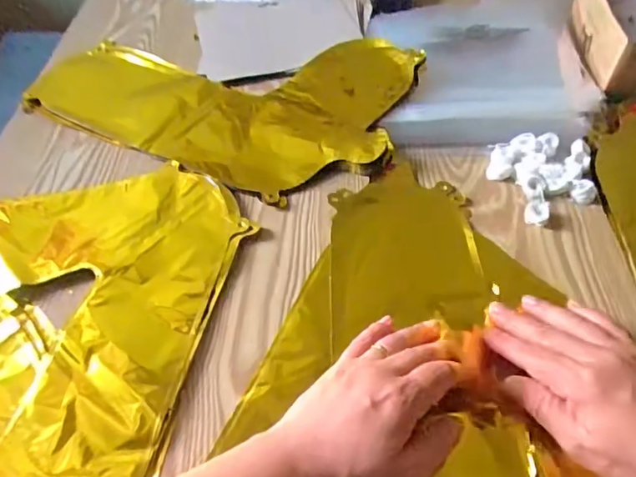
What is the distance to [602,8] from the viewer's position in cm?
55.1

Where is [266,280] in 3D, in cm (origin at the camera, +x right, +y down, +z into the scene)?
(-4.2, 3.5, 42.1)

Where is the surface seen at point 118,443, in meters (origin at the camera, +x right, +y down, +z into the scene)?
(-0.129, 0.132, 0.332)

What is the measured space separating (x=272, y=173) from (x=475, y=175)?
19.4cm

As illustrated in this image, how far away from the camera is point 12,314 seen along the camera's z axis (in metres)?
0.398

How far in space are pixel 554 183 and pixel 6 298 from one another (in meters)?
0.479

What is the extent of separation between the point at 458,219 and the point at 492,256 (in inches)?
1.78

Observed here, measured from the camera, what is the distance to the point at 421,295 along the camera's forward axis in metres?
0.405

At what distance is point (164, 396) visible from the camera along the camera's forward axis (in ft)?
1.164

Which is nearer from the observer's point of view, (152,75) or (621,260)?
(621,260)

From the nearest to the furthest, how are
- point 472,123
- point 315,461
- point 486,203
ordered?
point 315,461 → point 486,203 → point 472,123

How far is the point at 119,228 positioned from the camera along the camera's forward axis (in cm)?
45.3

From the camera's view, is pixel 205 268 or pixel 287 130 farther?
pixel 287 130

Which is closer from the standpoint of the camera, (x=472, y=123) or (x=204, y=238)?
(x=204, y=238)

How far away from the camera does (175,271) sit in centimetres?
42.3

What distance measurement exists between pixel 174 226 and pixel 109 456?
197 millimetres

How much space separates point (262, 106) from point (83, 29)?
322mm

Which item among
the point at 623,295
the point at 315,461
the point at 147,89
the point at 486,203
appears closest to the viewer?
the point at 315,461

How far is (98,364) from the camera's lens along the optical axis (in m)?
0.367

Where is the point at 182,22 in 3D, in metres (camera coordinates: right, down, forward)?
(-0.183, -0.293, 0.694)

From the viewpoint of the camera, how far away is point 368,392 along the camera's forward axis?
302mm

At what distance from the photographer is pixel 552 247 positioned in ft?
1.418

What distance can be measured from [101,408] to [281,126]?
32.6 cm
